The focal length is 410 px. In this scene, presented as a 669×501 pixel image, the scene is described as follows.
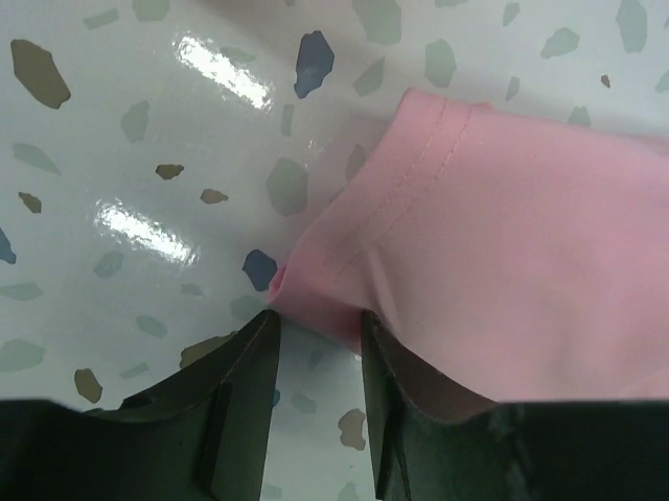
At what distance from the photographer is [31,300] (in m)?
0.14

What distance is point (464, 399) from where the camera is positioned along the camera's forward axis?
74 millimetres

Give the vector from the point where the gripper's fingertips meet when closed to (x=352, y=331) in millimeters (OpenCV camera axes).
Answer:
(13, 5, 5)

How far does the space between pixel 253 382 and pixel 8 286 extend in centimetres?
9.8

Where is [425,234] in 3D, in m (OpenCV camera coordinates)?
(0.031, -0.007, 0.148)

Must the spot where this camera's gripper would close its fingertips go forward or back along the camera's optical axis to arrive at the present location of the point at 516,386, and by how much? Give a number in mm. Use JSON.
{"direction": "forward", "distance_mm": 18}

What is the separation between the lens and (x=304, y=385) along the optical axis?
15.9 centimetres

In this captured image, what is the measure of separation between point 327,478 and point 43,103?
171 mm

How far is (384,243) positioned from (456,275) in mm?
30

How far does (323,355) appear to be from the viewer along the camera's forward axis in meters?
0.16

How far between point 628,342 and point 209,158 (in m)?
0.18

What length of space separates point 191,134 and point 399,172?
71 millimetres

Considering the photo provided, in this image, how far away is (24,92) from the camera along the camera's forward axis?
0.12 meters

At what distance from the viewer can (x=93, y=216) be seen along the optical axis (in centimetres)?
13.5

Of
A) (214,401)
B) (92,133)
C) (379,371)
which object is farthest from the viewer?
(92,133)

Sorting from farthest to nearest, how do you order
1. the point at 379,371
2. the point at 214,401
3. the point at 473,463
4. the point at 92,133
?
the point at 92,133
the point at 379,371
the point at 214,401
the point at 473,463

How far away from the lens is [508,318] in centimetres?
15.8

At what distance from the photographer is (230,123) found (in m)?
0.14

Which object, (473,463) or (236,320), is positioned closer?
(473,463)

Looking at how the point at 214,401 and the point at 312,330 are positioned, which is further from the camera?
the point at 312,330

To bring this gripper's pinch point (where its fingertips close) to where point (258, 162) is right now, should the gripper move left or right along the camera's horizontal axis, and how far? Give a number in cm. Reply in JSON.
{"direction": "left", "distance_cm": 2.0}

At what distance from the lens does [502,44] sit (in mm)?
144

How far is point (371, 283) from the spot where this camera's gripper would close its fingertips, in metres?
0.02

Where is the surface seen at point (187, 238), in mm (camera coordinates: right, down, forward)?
(-53, -5, 141)

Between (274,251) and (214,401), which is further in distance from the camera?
(274,251)

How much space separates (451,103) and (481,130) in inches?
0.56

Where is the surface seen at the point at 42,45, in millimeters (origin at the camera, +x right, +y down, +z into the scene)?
(-91, -64, 123)
